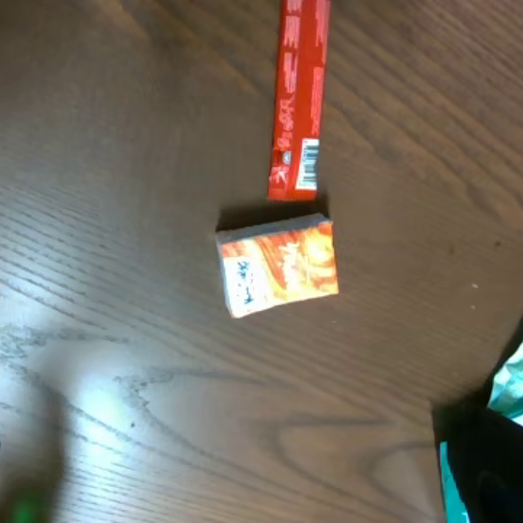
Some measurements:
Prompt: Judging by the image, how wide do you think the small orange box located at x=278, y=254 is?
A. 173 mm
B. 111 mm
C. 268 mm
D. 72 mm
Response: D. 72 mm

Prompt: Next, the distance between the small orange box located at x=278, y=254 and the red stick pack located at x=304, y=38.
A. 86 mm
B. 131 mm
C. 57 mm
D. 37 mm
Response: B. 131 mm

